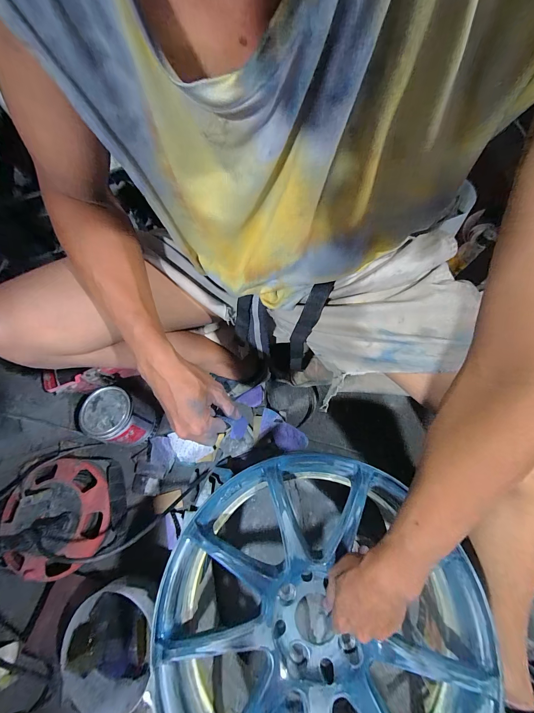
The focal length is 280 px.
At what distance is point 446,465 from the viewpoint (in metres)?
0.24

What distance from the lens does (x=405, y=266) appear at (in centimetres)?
37.1

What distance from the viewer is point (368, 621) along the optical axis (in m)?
0.30

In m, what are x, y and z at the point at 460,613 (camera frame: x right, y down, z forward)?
(0.260, 0.345, 0.375)

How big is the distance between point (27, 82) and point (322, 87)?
228mm

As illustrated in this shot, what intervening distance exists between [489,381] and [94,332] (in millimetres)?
434

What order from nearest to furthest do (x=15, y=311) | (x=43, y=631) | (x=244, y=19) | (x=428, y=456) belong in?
(x=244, y=19), (x=428, y=456), (x=15, y=311), (x=43, y=631)

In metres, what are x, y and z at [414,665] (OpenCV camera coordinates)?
(0.181, 0.377, 0.340)

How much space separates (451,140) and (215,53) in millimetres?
159

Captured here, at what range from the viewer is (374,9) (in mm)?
134

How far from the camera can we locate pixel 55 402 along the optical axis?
57.6 centimetres

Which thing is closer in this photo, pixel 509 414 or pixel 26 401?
pixel 509 414

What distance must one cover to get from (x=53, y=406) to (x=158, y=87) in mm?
599

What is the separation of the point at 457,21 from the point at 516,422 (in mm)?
232

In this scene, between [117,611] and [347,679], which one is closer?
[347,679]

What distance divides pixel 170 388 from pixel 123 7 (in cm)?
30.1

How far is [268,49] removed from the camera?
0.484 feet

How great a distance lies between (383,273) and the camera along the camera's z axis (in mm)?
367

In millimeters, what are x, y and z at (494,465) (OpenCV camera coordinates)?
(173, 83, 212)

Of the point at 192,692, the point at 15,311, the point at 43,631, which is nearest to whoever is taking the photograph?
the point at 15,311

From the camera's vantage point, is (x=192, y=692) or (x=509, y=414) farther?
(x=192, y=692)

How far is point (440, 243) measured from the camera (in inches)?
14.67

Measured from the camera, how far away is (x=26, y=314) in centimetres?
33.5
